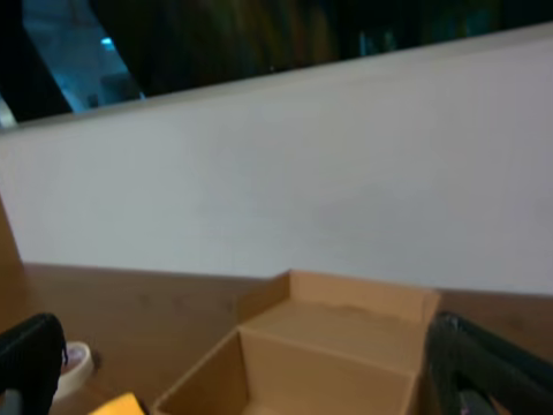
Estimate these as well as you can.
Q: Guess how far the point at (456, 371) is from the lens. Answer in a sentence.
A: It's roughly 8.7 cm from the lens.
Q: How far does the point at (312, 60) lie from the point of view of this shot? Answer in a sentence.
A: That's 63.6 cm.
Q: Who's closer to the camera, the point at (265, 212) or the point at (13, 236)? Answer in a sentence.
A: It's the point at (265, 212).
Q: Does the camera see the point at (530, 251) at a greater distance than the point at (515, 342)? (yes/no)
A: yes
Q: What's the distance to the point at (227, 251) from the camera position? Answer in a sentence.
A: The point at (227, 251) sits about 75.7 cm away.
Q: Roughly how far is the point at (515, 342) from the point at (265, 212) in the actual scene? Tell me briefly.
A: 41.4 cm or so.
